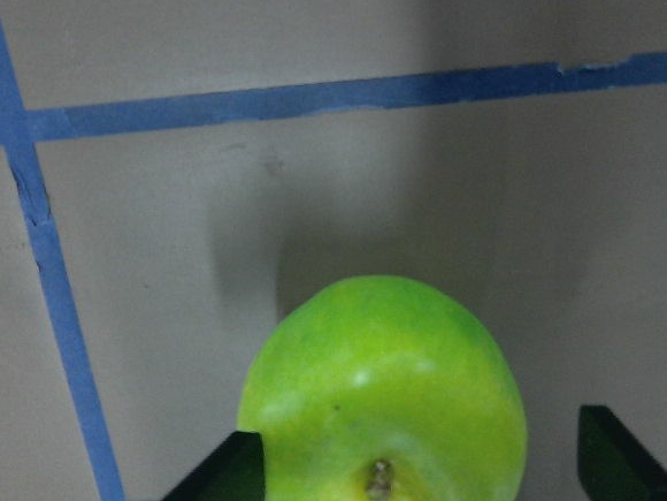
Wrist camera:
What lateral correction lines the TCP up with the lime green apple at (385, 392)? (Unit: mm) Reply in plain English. Relative to the jaws, the side-to-side position of the lime green apple at (385, 392) is 9 millimetres left.
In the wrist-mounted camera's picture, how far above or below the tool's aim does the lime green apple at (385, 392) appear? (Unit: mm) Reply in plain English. Relative to where the jaws point in the wrist view, the lime green apple at (385, 392) is 20 millimetres up.
